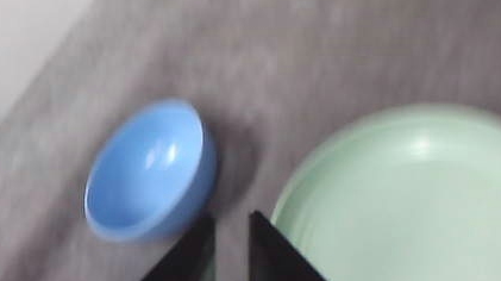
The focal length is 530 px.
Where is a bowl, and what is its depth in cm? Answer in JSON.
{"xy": [151, 170], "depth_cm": 53.7}
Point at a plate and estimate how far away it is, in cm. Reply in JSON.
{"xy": [436, 241], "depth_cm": 34.4}
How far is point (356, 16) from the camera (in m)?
0.510
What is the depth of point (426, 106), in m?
0.409
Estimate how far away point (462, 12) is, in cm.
44.0
